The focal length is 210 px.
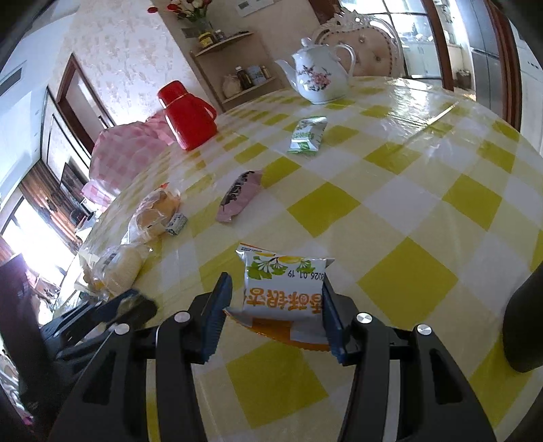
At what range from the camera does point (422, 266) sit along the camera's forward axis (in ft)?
0.384

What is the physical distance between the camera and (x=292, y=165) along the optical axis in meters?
0.274

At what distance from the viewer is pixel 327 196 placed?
0.206 m

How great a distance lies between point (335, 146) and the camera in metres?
0.266

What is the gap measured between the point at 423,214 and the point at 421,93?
376 mm

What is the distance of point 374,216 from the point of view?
0.164 m

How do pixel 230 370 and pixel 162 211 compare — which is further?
pixel 162 211

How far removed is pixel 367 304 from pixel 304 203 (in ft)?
0.402

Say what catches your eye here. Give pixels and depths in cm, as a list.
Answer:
- white-and-orange packet [283, 289]: 10.4 cm

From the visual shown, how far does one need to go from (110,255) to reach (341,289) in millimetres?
297

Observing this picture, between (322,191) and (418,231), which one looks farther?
(322,191)

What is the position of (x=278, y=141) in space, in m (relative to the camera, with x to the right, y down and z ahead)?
(0.010, -0.152, 0.353)

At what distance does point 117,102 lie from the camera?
3.596 feet

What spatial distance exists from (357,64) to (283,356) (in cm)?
121.7

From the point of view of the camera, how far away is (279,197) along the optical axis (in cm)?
23.8

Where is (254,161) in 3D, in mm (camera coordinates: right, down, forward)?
(-32, -107, 336)

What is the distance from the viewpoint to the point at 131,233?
0.284m

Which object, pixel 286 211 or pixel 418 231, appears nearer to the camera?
pixel 418 231
